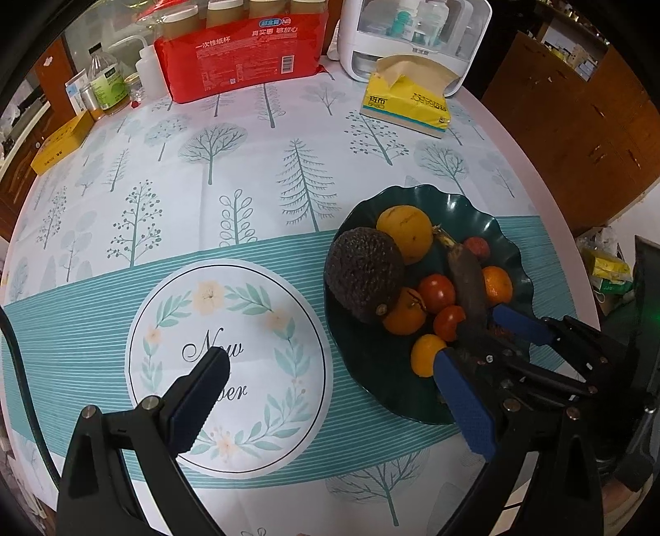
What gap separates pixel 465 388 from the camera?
0.247 feet

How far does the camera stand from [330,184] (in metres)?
0.27

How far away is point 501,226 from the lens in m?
0.28

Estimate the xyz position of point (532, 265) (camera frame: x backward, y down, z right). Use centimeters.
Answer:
(-26.9, -2.0, 28.4)

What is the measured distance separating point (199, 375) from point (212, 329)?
132 millimetres

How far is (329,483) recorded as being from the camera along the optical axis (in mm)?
167

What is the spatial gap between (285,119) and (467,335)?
0.35m

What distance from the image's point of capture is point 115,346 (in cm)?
18.3

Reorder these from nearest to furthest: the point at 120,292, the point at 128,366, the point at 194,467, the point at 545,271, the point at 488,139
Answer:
the point at 194,467 → the point at 128,366 → the point at 120,292 → the point at 545,271 → the point at 488,139

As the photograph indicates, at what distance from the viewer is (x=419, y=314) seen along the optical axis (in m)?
0.19

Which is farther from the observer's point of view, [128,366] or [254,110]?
[254,110]

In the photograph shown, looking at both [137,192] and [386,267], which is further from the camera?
[137,192]

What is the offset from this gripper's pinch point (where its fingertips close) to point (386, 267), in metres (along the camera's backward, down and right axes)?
(-0.035, -0.042, 0.039)

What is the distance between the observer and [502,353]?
116 mm

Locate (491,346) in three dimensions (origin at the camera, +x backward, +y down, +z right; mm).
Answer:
(-127, 41, 99)

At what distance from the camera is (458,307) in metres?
0.19

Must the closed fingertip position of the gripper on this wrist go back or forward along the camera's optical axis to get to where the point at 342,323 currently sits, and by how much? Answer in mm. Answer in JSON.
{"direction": "forward", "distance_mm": 67}

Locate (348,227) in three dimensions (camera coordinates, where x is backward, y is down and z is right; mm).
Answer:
(-228, -47, 18)

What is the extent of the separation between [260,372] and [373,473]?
138 mm

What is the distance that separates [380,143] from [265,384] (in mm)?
321

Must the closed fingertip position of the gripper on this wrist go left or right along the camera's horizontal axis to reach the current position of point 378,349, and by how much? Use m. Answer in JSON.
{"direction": "right", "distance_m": 0.042}

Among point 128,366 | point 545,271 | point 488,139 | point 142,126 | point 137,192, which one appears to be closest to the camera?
point 128,366

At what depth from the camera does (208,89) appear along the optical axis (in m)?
0.31

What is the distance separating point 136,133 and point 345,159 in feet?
1.20

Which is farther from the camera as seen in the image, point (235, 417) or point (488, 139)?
point (488, 139)

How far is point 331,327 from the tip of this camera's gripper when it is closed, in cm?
6.2

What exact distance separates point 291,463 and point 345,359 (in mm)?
106
